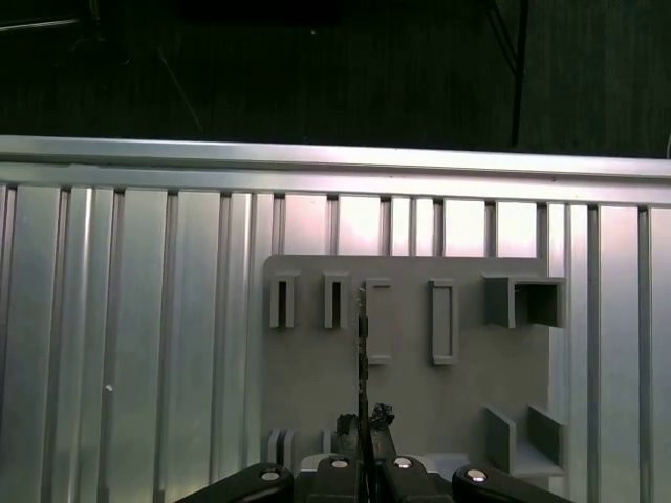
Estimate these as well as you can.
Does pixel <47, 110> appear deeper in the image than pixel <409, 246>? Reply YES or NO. YES
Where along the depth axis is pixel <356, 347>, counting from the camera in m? Relative to the camera, pixel <356, 347> sits at a depth of 0.295 m.
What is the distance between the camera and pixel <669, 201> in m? The depth of pixel <669, 201> is 0.313 m.
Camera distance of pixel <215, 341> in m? Looking through the camera, pixel <215, 341> is about 0.299 m away.
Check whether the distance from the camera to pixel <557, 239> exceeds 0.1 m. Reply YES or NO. YES
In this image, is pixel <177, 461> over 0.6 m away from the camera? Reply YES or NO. NO
